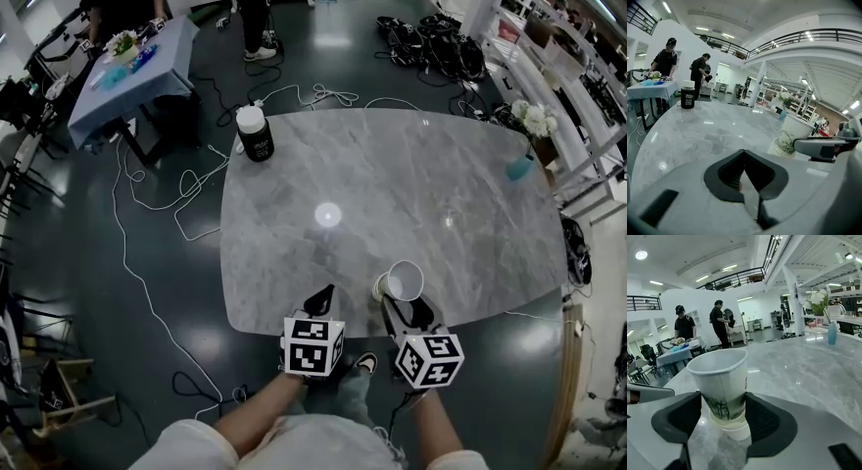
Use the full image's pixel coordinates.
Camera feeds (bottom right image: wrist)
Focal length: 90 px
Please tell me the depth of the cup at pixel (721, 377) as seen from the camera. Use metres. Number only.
0.07
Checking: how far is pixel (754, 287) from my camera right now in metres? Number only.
4.25
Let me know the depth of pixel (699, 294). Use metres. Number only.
2.94
